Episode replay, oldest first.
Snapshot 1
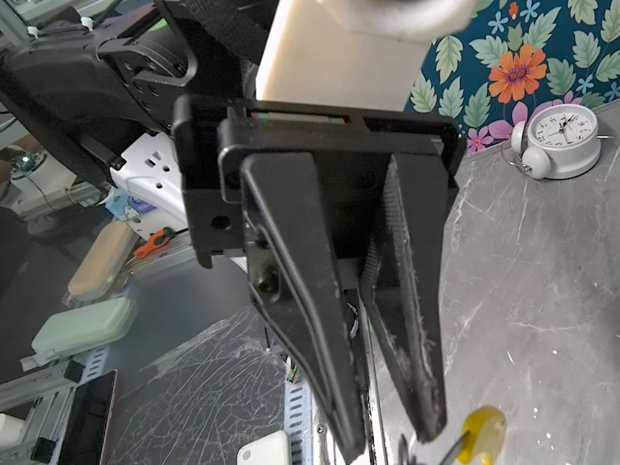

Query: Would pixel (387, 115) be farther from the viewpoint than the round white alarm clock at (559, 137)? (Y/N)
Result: N
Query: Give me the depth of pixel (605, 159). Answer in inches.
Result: 20.7 in
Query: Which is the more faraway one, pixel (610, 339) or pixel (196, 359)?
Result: pixel (196, 359)
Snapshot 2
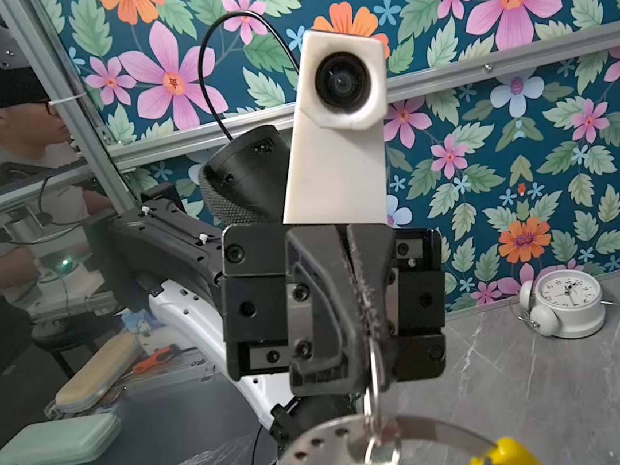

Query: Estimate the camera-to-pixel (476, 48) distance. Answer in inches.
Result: 22.6 in
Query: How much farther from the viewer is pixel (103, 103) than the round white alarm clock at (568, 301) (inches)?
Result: 5.6 in
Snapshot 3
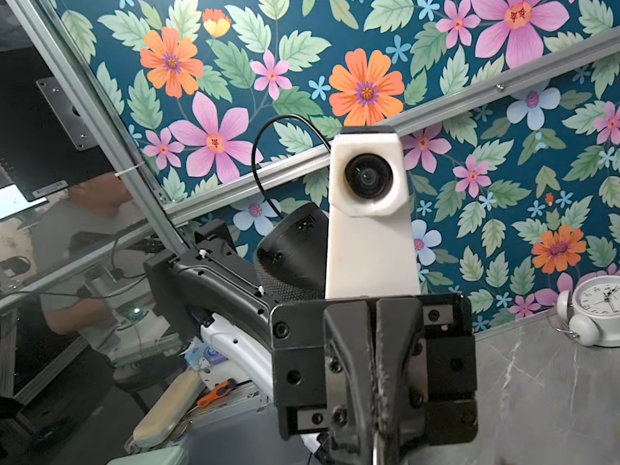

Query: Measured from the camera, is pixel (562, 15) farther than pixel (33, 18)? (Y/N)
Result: N
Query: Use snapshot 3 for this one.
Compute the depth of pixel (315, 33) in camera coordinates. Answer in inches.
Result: 24.5 in
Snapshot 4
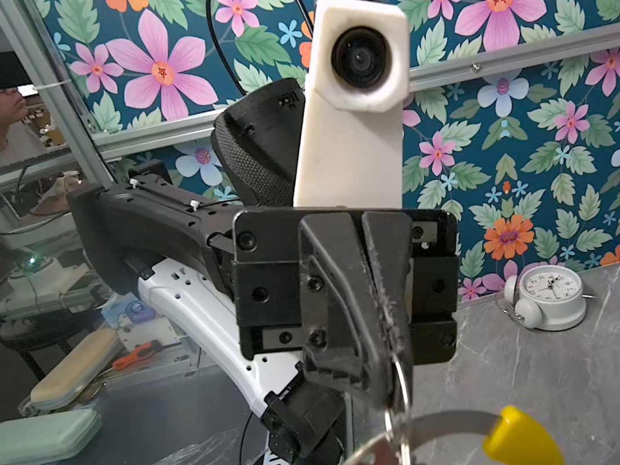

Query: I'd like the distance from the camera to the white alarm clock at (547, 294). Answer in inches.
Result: 22.3 in
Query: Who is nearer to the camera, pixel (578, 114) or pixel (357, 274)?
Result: pixel (357, 274)
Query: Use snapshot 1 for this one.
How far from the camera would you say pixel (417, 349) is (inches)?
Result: 4.0 in
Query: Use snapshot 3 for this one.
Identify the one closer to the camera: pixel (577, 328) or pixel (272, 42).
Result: pixel (577, 328)
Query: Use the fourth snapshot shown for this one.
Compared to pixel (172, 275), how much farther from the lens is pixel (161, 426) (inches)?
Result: 8.1 in
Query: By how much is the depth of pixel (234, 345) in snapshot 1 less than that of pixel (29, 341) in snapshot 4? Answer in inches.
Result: 31.2 in
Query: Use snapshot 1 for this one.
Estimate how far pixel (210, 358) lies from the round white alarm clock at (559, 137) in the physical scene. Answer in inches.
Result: 24.6 in
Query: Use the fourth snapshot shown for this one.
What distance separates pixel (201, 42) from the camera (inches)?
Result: 24.9 in
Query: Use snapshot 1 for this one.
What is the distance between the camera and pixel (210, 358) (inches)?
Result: 25.1 in
